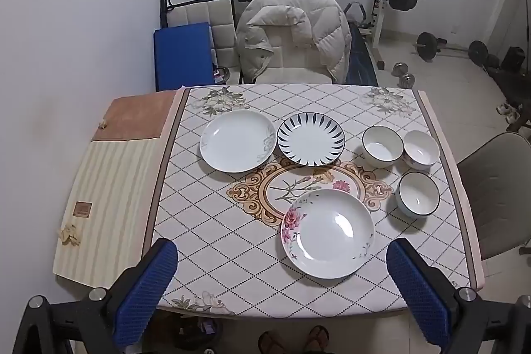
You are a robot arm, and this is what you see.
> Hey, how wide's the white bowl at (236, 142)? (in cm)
21.9 centimetres
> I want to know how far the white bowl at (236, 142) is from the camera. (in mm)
700 millimetres
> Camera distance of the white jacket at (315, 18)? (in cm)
109.8 centimetres
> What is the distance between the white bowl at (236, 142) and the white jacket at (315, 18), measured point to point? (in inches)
32.5 inches
